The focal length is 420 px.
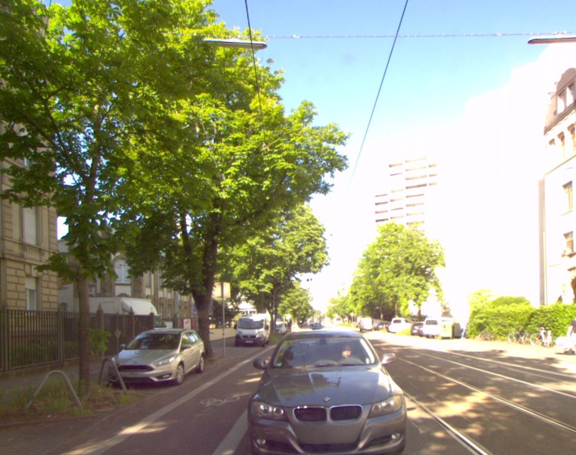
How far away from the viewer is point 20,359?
41.4ft

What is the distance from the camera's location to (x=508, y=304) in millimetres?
26143

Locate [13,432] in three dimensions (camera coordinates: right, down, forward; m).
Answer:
(-4.35, 3.26, 6.49)

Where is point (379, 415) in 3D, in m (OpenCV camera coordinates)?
(0.94, 1.87, 3.84)

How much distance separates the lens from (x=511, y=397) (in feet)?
25.2

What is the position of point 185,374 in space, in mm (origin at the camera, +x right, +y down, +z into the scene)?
(-2872, 4170, 11511)

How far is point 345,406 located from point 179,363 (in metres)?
7.87

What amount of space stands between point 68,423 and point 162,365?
3.64 m

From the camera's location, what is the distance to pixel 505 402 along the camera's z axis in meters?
7.21

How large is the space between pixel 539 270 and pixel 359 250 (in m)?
28.8

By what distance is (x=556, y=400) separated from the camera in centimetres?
729

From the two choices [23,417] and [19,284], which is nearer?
[23,417]

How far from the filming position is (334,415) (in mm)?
3768

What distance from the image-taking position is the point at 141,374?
10.1m

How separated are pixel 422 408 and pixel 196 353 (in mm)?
7796

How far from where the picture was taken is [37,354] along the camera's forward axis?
13.4m

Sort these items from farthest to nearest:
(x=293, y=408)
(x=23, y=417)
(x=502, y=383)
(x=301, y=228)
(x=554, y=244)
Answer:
(x=301, y=228) > (x=554, y=244) > (x=502, y=383) > (x=23, y=417) > (x=293, y=408)

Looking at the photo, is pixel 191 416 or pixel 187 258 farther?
pixel 187 258

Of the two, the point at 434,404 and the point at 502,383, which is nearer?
the point at 434,404

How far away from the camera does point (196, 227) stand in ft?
58.2

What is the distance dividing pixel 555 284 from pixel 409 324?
66.6 ft

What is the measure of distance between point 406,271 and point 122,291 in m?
28.1

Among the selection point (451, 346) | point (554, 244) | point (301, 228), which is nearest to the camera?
point (451, 346)
